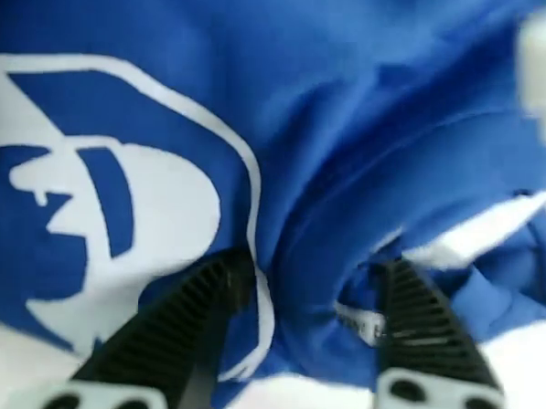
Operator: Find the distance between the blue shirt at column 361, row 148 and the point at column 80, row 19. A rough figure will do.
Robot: Around 3 inches, point to point.
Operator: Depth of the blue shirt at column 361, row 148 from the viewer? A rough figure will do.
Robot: 4 inches.
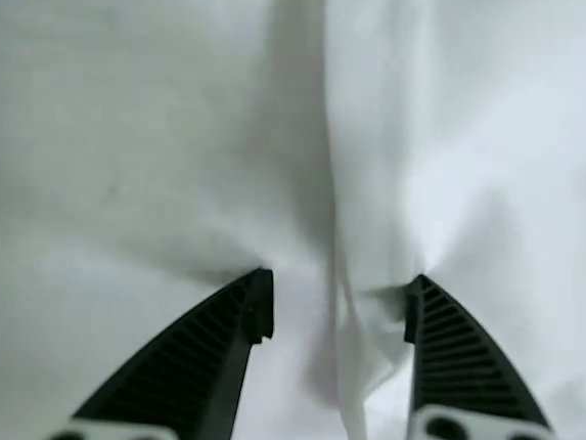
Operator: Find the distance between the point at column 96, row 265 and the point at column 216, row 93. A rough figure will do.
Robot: Around 2 inches, point to point.
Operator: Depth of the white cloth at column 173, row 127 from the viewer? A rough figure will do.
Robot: 4 inches.
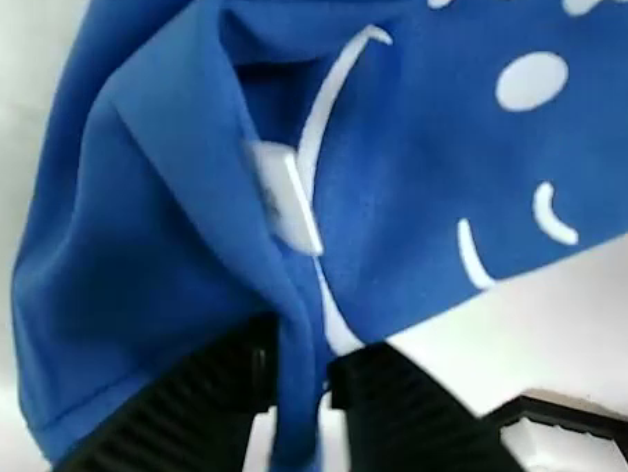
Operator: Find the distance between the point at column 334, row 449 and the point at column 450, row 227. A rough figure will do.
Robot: Around 4 inches, point to point.
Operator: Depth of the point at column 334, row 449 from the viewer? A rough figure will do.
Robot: 9 inches.
